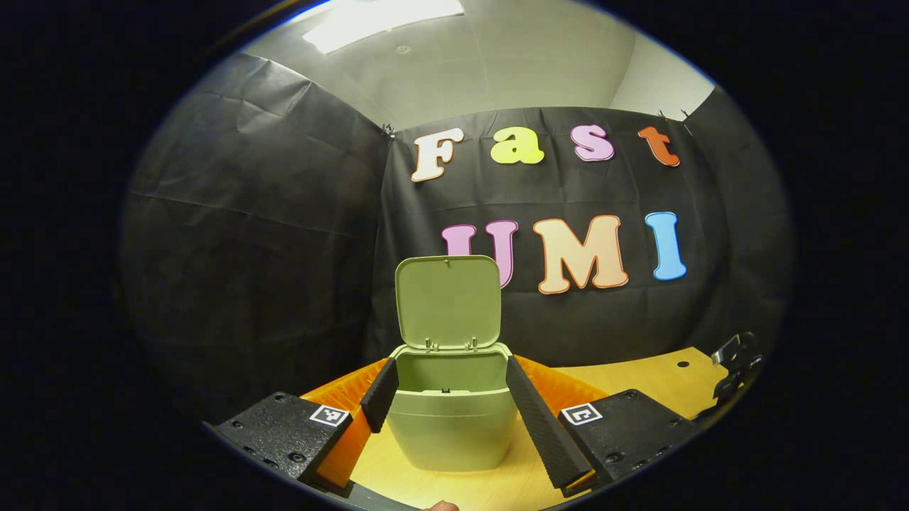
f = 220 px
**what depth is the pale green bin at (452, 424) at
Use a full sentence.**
Seen from the camera, the pale green bin at (452, 424) lies at a depth of 21.6 centimetres.

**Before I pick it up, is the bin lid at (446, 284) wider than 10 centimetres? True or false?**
True

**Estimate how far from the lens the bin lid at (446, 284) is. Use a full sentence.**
The depth at the bin lid at (446, 284) is 39.0 centimetres.

